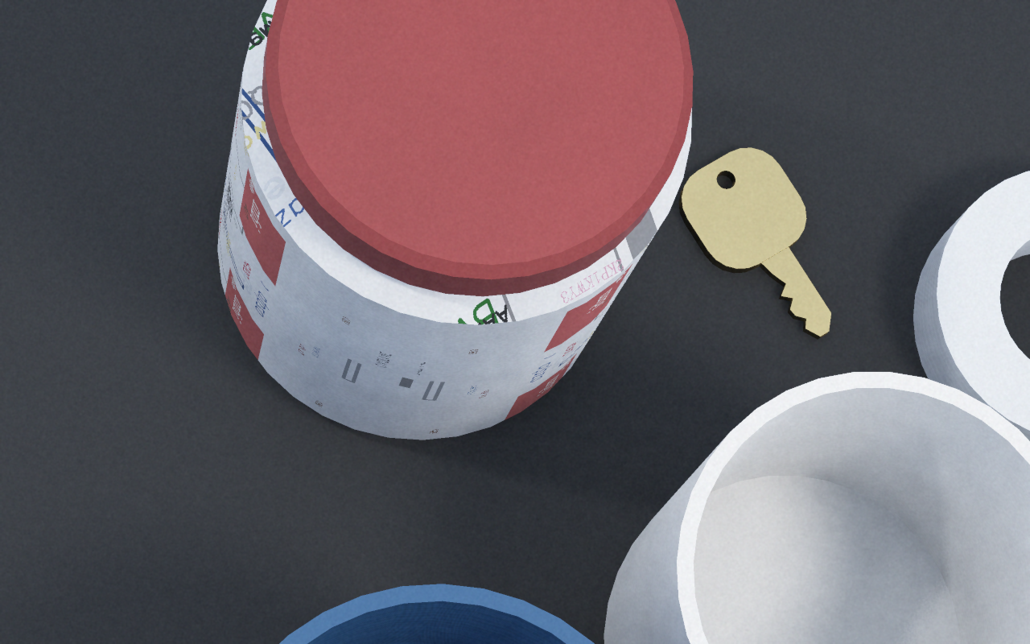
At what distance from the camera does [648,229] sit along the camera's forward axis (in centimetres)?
56.6

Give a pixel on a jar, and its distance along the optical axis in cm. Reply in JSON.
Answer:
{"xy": [445, 196], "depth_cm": 54.3}

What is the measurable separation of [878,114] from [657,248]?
0.057 m

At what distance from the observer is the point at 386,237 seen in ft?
1.771

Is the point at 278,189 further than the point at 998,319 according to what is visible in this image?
No

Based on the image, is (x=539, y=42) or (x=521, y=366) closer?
(x=539, y=42)

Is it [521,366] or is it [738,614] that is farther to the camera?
[738,614]

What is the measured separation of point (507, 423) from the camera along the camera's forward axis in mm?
656

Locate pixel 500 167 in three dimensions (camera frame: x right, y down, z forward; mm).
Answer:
(-2, -26, 545)

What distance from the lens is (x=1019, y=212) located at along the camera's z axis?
0.662 metres

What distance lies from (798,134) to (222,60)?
12.2cm

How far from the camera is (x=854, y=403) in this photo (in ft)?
1.952

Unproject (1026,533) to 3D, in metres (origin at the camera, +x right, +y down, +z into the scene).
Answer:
(0.095, 0.039, 0.601)

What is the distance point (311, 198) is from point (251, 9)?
136 millimetres

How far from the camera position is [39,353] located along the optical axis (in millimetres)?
647

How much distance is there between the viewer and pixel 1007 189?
66.3 cm

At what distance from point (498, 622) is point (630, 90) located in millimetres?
96

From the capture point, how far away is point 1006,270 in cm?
67.9
